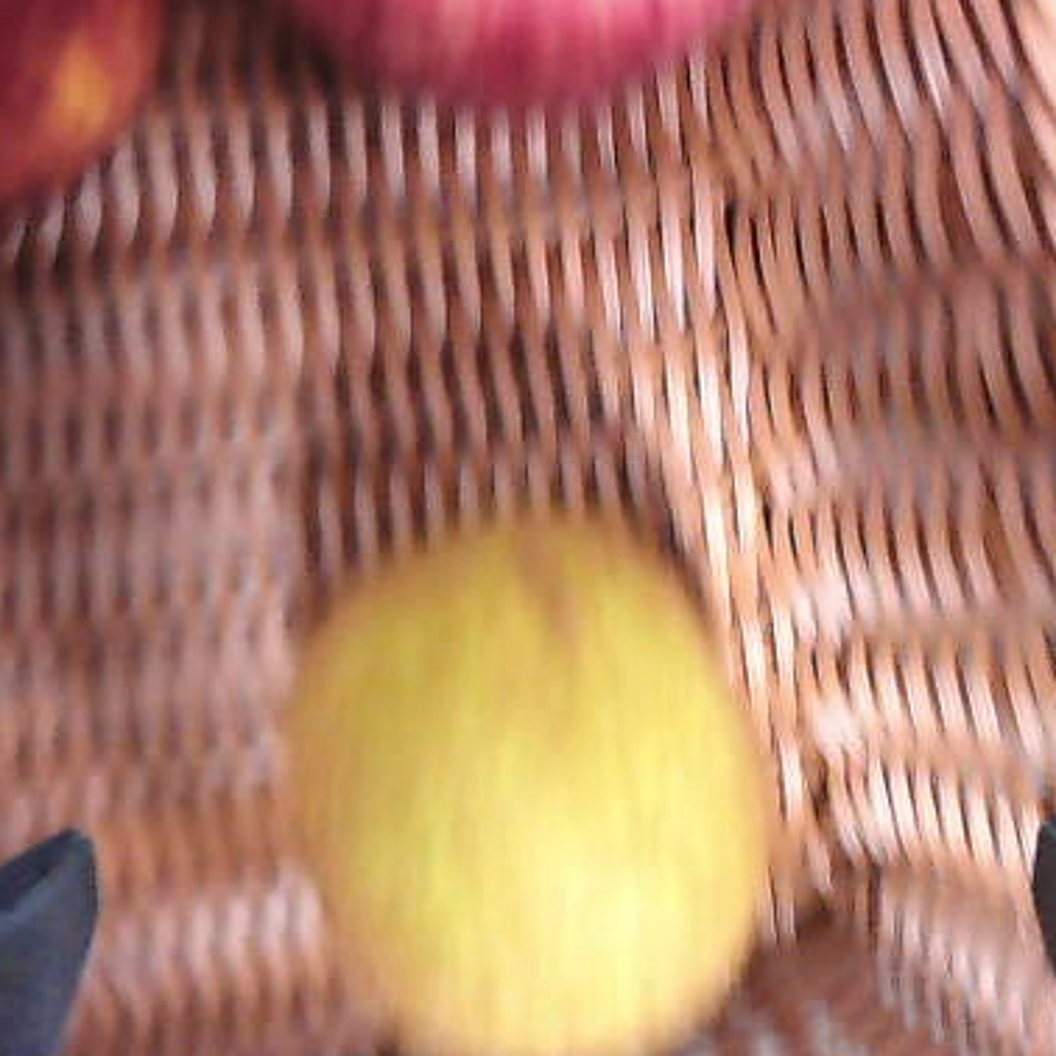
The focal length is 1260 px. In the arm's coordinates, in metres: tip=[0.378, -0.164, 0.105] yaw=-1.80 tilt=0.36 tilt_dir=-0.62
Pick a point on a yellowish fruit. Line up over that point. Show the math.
Yellowish fruit: pixel (529, 808)
Where the gripper would land: (552, 806)
Offset right in the image ≈ -0.003 m
Offset up in the image ≈ 0.000 m
Image right, in the arm's axes = (cos(yaw), sin(yaw)) = (cos(-1.80), sin(-1.80)) = (-0.227, -0.974)
Image up, in the arm's axes = (-sin(yaw), cos(yaw)) = (0.974, -0.227)
Move = offset right * image right + offset up * image up = -0.003 * (-0.227, -0.974) + 0.000 * (0.974, -0.227) = (0.001, 0.003) m
Goal = tip + move = (0.378, -0.164) + (0.001, 0.003) = (0.379, -0.161) m
Distance to move = sqrt(0.001^2 + 0.003^2) = 0.003 m
Already lined up (within 0.02 m)? 0.003 < 0.02, so yes
